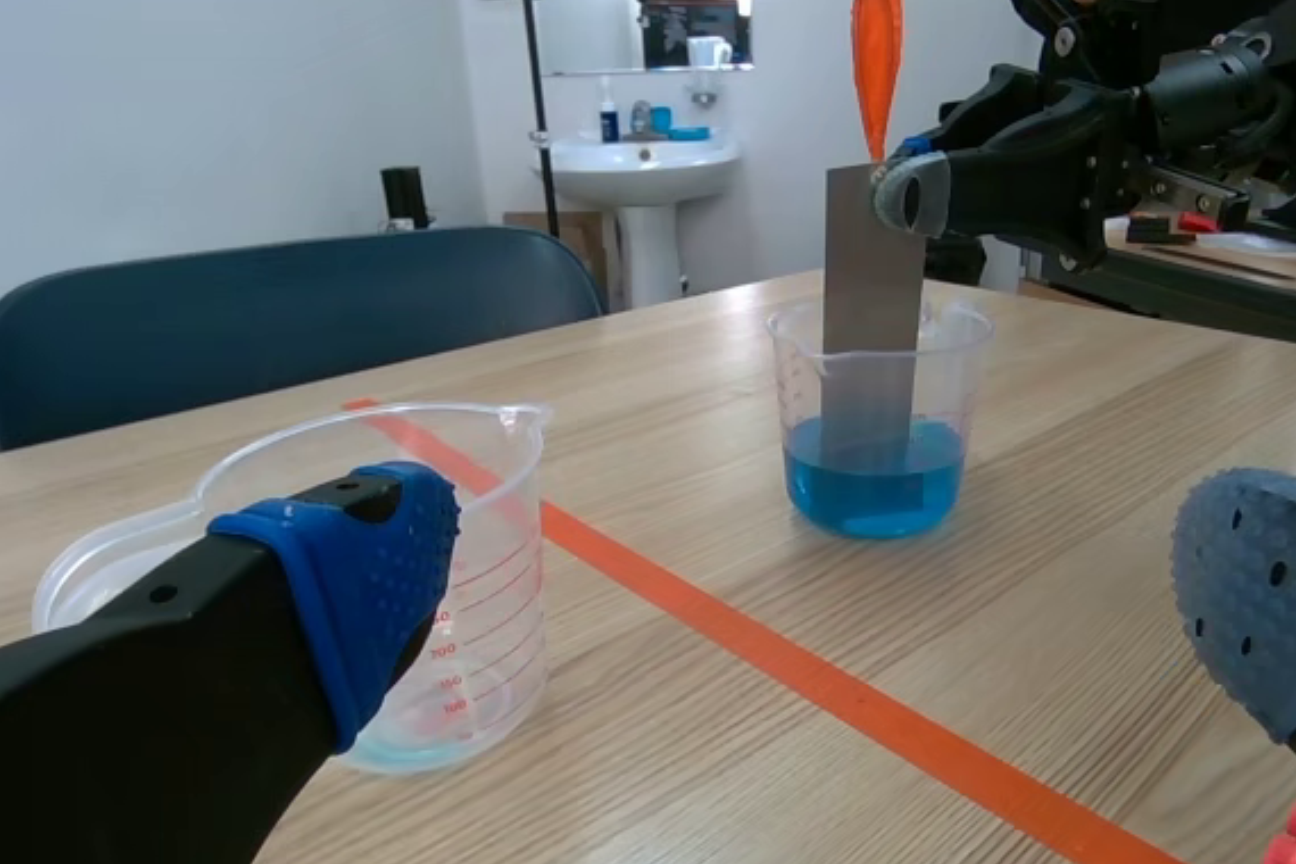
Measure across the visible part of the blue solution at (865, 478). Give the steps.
Real span ≈ 7.3 cm
Endpoints: (787, 477), (959, 480)
Span in pixels = √((959 − 787)² + (480 − 477)²) = 172 px
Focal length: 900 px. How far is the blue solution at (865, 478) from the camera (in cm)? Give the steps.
Depth = focal length × real span / span in pixels = 900 × 7.3 / 172 = 38.2 cm
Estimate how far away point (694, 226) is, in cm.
278.2
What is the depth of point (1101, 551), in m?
0.372
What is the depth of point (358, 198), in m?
2.393
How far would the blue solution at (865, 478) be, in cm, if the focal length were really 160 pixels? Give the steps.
Depth = focal length × real span / span in pixels = 160 × 7.3 / 172 = 6.8 cm
